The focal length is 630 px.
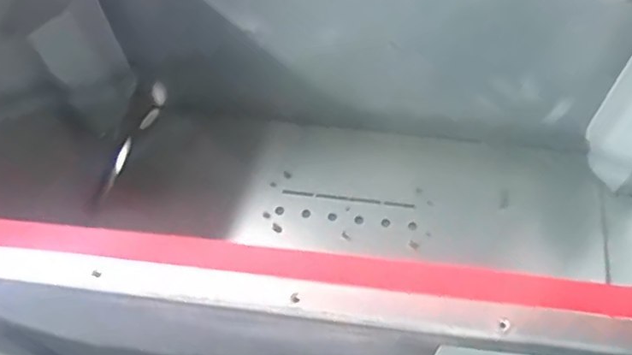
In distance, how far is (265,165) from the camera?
686 mm

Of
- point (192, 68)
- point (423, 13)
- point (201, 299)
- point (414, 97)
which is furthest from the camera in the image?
point (192, 68)

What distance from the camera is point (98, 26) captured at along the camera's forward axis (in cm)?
54.6

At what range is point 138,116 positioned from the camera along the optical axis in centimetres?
72.0

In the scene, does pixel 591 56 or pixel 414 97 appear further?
pixel 414 97

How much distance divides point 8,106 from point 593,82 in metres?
0.508

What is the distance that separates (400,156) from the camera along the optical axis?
2.176 feet

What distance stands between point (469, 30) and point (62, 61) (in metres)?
0.349

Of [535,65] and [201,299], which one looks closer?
[201,299]

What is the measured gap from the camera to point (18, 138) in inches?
20.45

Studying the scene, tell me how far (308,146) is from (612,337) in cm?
43.2

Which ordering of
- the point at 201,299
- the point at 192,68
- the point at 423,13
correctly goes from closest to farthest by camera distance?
the point at 201,299 → the point at 423,13 → the point at 192,68

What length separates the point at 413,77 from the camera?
0.617 m

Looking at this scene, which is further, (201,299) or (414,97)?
(414,97)

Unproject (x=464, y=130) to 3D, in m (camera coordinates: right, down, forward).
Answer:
(0.158, -0.050, 0.658)

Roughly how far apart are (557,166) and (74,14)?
0.492 meters

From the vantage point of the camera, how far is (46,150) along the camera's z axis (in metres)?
0.554

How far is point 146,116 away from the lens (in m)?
0.724

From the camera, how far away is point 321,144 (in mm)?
675

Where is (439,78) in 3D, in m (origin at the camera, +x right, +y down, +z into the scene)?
(0.121, -0.097, 0.609)

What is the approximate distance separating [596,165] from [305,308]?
389 mm

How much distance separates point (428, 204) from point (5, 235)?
44.5cm

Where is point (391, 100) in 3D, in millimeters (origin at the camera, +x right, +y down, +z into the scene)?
(79, -80, 645)
